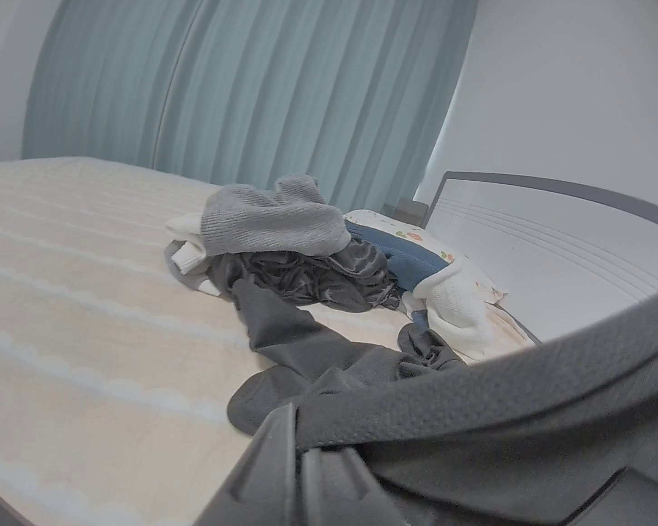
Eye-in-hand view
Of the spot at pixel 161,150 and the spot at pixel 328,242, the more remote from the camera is the spot at pixel 161,150.
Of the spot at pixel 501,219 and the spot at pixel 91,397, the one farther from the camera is the spot at pixel 501,219.
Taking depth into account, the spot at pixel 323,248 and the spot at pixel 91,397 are 25.3 cm apart.
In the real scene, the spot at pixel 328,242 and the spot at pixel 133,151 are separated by 176.4 cm, point to point.
